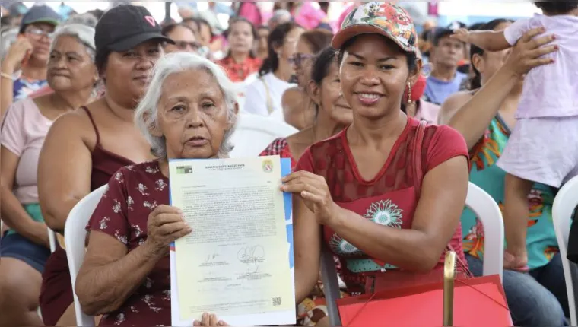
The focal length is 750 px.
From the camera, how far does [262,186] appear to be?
2.19m

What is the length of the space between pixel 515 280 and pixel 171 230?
1.53 metres

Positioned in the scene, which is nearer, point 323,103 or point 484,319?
point 484,319

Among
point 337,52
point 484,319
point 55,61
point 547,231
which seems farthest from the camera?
point 55,61

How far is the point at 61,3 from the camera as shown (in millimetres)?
6578

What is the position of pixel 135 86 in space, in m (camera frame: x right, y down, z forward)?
(-0.70, -0.35, 3.41)

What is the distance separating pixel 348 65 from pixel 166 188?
764 mm

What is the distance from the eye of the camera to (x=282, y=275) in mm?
2211

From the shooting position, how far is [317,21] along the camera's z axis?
8469mm

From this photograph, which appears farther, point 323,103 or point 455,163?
point 323,103

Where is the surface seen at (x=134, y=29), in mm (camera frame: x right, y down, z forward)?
(-699, -609, 3387)

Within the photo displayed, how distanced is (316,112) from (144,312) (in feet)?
5.40

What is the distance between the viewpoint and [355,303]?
2180 mm

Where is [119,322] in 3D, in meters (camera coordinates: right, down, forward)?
(-0.57, 0.53, 2.50)

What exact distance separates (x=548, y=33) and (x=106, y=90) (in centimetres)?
199

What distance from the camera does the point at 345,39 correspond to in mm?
2457

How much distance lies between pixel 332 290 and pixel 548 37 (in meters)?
1.46

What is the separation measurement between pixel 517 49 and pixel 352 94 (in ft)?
3.62

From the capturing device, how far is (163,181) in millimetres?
2629

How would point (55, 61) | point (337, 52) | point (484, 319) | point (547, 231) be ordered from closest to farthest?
point (484, 319)
point (337, 52)
point (547, 231)
point (55, 61)

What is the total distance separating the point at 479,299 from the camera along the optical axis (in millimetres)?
2184

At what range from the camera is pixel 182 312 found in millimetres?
2172

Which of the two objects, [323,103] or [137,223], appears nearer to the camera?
[137,223]
